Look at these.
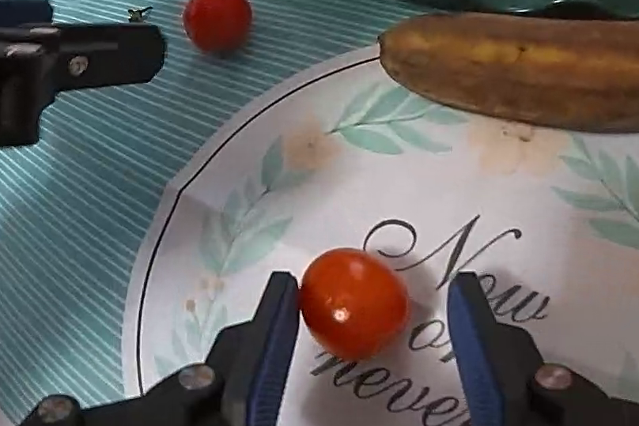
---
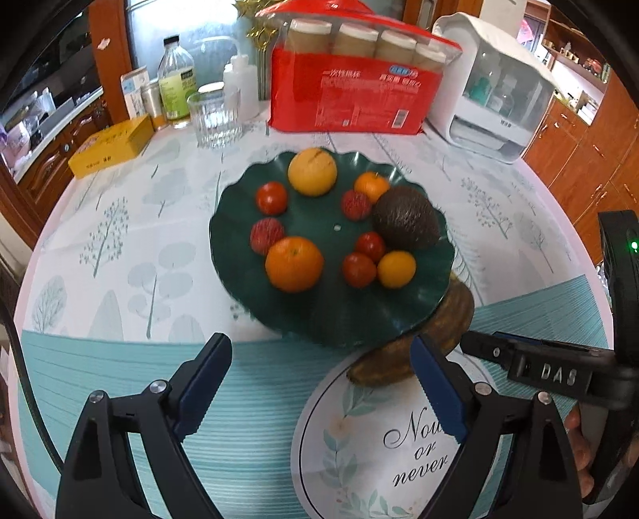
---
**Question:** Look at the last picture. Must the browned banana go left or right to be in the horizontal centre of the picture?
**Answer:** Left.

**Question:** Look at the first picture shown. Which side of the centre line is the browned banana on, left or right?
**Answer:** Right.

